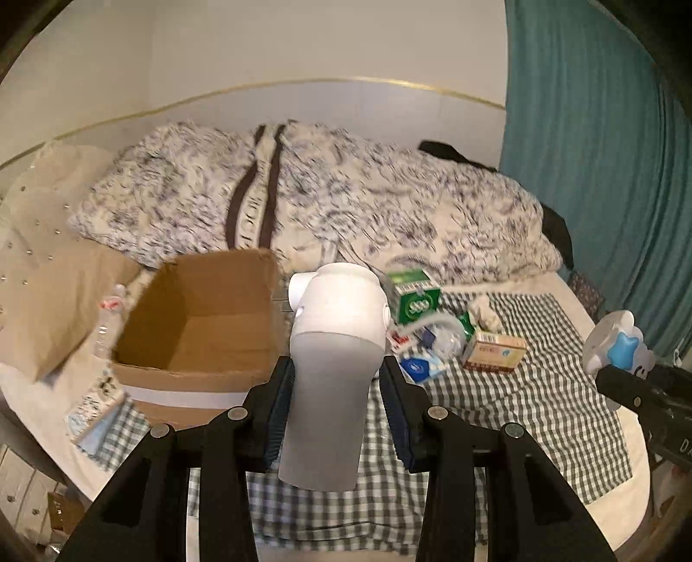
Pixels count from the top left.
Compare the depth of the open cardboard box at (195, 329) and the blue packet at (422, 368). Which is farther?
=> the open cardboard box
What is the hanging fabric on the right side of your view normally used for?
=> It's a curtain, normally used to block light or give privacy.
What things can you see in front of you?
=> I can see a white bottle-like object between my gripper's fingers, an open cardboard box, a checked cloth, a green box, a blue-and-white packet, a clear bottle, pillows, floral bedding and a curtain.
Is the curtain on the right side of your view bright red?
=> No, it's teal.
